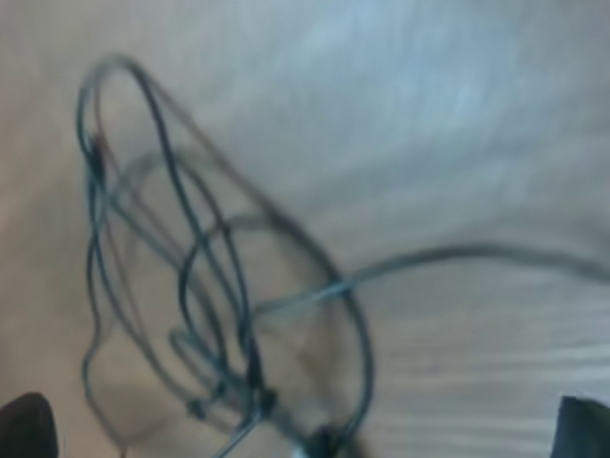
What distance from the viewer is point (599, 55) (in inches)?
6.32

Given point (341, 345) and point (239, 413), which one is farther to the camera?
point (239, 413)

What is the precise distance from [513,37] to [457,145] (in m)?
0.039

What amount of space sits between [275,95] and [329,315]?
0.095 metres

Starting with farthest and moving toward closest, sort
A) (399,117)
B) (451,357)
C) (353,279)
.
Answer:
(353,279) → (451,357) → (399,117)

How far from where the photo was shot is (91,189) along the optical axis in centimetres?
39.9

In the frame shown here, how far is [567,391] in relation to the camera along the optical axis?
206mm

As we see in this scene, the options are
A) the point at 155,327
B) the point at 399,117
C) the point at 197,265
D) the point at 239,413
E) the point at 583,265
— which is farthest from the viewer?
the point at 155,327

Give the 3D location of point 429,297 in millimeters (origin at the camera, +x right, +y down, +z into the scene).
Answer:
(44, 24, 233)

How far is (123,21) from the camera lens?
30.7cm

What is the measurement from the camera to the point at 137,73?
31.6 cm

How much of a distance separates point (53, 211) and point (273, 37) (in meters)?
0.275

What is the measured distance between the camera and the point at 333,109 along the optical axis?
0.232 m

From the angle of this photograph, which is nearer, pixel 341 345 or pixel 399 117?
pixel 399 117

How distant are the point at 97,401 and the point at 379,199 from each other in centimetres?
38.4

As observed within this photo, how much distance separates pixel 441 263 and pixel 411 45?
7.4cm

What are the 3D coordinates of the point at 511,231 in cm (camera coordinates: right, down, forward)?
(6.3, 0.0, 19.8)

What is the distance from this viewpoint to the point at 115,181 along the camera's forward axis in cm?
37.2

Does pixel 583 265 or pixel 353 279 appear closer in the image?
pixel 583 265

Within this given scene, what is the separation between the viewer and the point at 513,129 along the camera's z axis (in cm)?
18.5

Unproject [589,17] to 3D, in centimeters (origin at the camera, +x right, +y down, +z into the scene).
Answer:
(7.2, -5.3, 15.9)

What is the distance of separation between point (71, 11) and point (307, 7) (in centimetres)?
17.4

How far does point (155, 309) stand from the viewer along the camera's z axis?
0.395 meters
